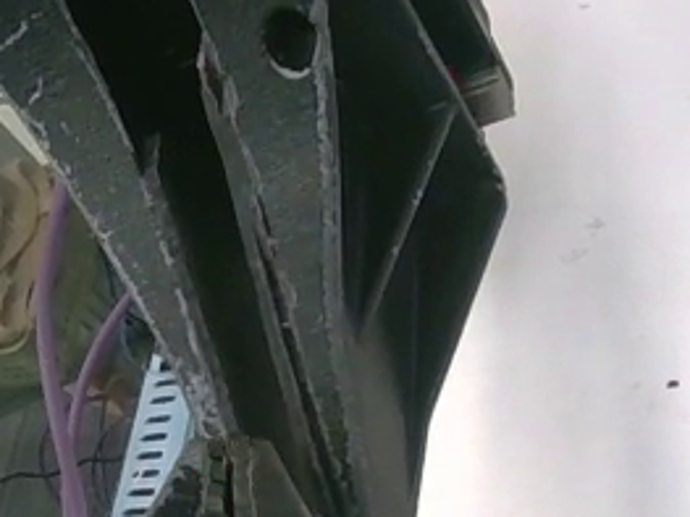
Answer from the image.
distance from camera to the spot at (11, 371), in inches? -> 36.1 in.
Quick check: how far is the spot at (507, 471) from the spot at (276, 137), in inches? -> 13.4 in.
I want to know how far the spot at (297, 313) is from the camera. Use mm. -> 151 mm.
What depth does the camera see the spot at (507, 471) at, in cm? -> 45.8 cm.
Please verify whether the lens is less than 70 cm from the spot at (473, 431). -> Yes.
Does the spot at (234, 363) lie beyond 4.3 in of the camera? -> Yes.
